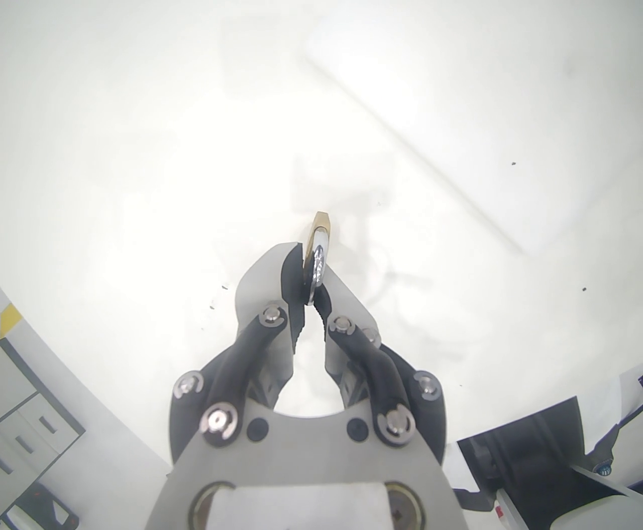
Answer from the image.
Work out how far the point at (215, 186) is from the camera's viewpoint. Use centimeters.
Approx. 16.7 centimeters
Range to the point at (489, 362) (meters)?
Approx. 0.194 meters
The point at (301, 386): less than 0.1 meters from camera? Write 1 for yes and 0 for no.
0
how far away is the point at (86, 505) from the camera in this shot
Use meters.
Approx. 1.809 meters
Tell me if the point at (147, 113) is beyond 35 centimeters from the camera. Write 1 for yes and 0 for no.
0
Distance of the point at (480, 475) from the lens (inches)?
Approx. 27.3 inches
